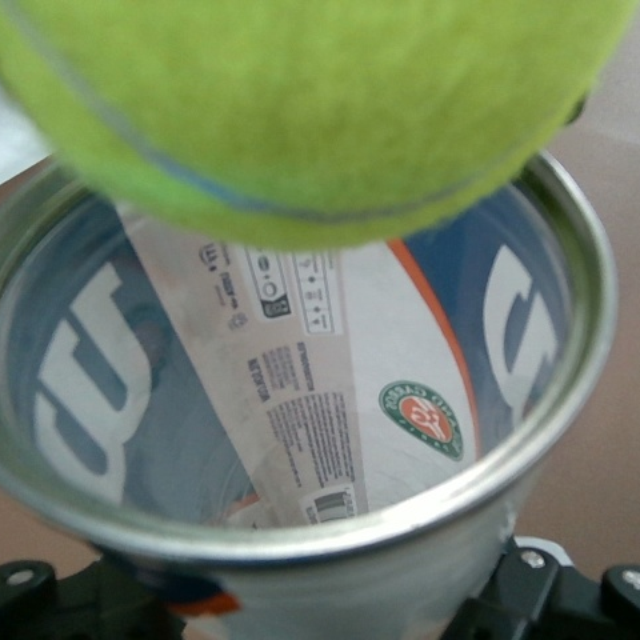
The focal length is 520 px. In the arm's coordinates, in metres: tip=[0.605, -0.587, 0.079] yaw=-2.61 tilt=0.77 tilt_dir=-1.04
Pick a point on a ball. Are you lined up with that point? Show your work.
Ball: pixel (307, 108)
Where the gripper would land if it went straight down: (343, 521)
Gap right in the image: about 0.005 m (as if seen from straight overhead; perspective puts the point's pixel left of the landing spot)
Gap up in the image: about 0.003 m
Image right, in the arm's axes = (cos(yaw), sin(yaw)) = (cos(-2.61), sin(-2.61)) = (-0.862, -0.507)
Image up, in the arm's axes = (-sin(yaw), cos(yaw)) = (0.507, -0.862)
Move = gap right * image right + gap up * image up = 0.005 * (-0.862, -0.507) + 0.003 * (0.507, -0.862) = (-0.003, -0.005) m
New position = tip + move = (0.605, -0.587) + (-0.003, -0.005) = (0.602, -0.592) m
Length of the move = sqrt((-0.003)^2 + (-0.005)^2) = 0.006 m
Lined up (within 0.02 m)? 0.006 < 0.02, so yes
